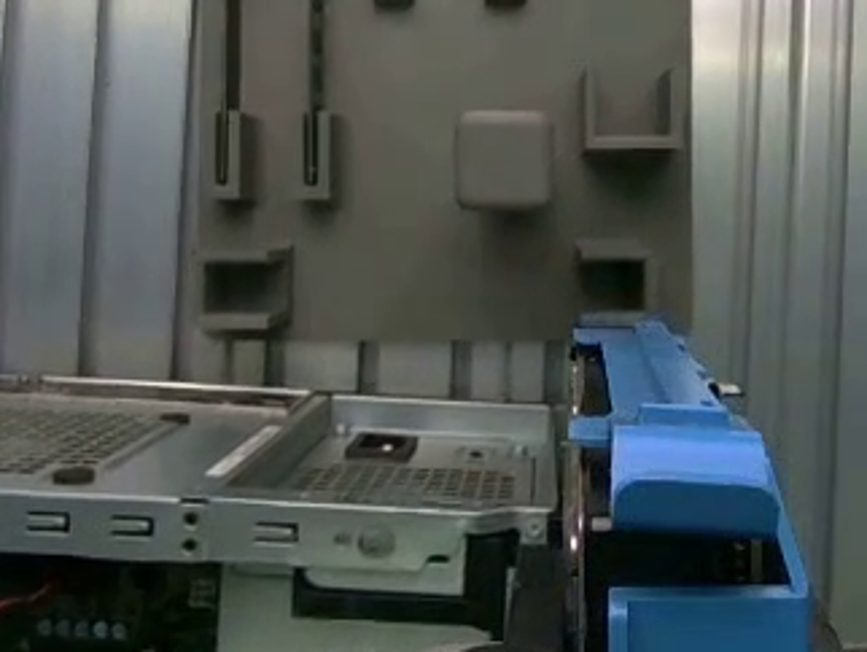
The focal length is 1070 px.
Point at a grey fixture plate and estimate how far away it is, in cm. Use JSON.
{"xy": [456, 87], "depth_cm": 44.8}
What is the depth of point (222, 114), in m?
0.425
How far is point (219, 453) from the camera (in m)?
0.331
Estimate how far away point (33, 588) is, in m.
0.289
